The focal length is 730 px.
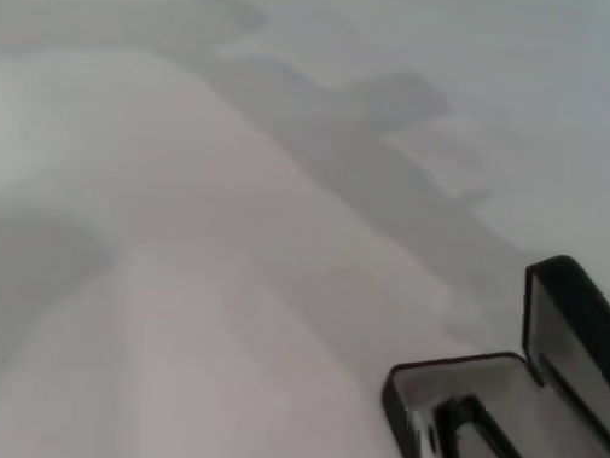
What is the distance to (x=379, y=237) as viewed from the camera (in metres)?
0.375

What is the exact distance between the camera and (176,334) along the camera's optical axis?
30.8cm

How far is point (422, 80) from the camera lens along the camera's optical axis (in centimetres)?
50.0

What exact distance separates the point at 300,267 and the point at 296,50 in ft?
0.669

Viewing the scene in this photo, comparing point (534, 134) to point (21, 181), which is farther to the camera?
point (534, 134)

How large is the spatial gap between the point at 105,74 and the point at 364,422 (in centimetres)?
25.6

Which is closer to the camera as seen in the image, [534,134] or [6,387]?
[6,387]

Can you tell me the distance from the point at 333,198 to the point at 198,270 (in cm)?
9.1

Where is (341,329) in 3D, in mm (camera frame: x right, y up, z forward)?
(16, -45, 328)

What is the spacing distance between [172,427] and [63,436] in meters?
0.039

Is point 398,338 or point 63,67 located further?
point 63,67

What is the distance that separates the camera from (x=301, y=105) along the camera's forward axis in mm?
447

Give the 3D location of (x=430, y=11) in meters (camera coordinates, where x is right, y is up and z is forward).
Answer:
(0.099, 0.172, 0.584)

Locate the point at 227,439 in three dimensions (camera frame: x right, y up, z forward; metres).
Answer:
(-0.029, -0.080, 0.279)

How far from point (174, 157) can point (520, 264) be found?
0.622 feet

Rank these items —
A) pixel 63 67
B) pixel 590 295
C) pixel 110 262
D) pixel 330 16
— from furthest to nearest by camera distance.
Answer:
1. pixel 330 16
2. pixel 63 67
3. pixel 110 262
4. pixel 590 295

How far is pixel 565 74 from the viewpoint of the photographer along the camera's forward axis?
54.8 cm

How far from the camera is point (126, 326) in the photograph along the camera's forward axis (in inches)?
12.03

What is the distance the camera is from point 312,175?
15.74 inches

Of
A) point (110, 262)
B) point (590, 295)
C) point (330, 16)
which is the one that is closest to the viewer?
point (590, 295)

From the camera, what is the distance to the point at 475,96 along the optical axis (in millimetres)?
499

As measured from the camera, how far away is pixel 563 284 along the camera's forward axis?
0.261m

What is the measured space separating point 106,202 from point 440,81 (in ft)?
0.841
